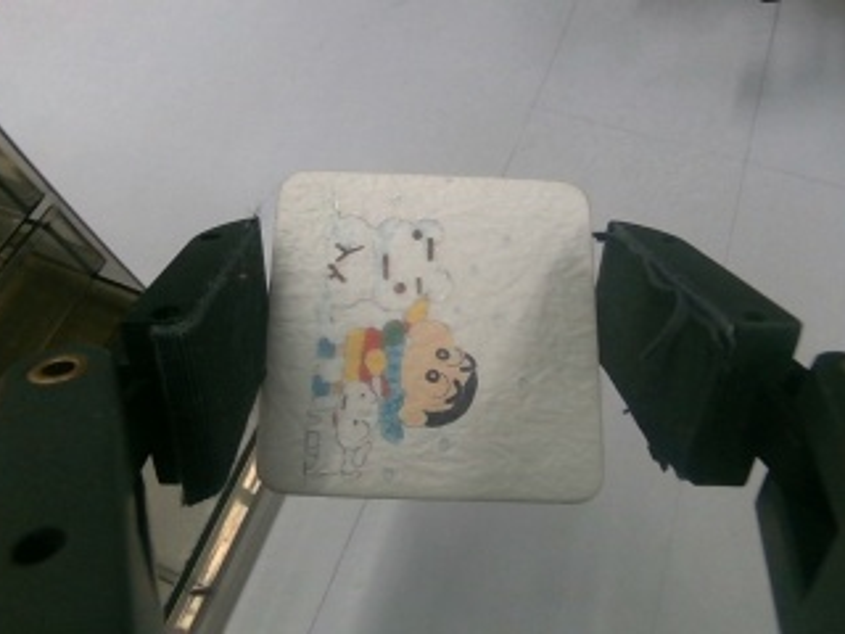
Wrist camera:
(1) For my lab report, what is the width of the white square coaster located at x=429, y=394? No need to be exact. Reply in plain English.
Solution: To fit around the white square coaster located at x=429, y=394, the fingers should spread 54 millimetres.
